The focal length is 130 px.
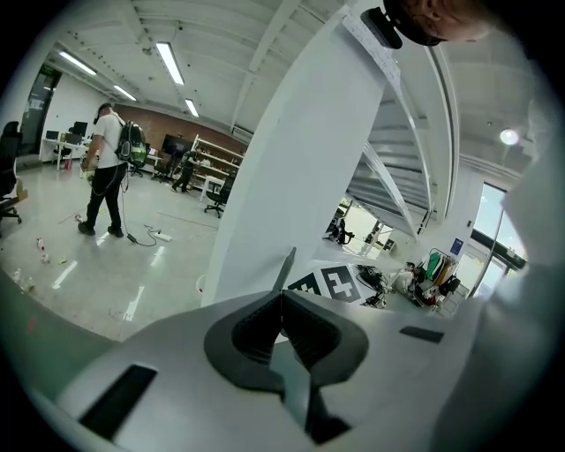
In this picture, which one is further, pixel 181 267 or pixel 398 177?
pixel 181 267

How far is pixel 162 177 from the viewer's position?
3928mm

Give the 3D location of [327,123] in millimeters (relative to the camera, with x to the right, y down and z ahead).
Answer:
(93, -199, 217)

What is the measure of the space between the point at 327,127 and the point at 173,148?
598.3 centimetres

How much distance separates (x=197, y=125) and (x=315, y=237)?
5929 mm

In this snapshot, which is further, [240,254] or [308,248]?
[308,248]

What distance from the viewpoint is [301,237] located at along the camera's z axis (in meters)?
0.299

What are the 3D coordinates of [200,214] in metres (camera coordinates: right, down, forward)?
(-1.907, -0.243, 2.910)

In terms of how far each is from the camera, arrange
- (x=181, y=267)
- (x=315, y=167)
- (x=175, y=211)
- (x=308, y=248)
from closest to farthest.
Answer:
(x=315, y=167) → (x=308, y=248) → (x=181, y=267) → (x=175, y=211)

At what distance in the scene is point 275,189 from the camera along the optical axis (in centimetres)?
23.0

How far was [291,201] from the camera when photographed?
25.2 cm

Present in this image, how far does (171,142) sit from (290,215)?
605.9 centimetres

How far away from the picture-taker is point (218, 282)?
0.259 meters

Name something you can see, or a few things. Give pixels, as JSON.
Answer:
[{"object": "person", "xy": [106, 169]}]

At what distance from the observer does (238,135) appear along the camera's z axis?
4.372 m

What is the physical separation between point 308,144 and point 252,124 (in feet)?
16.010

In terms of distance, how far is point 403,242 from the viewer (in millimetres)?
3182

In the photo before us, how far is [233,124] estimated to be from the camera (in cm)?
364.0
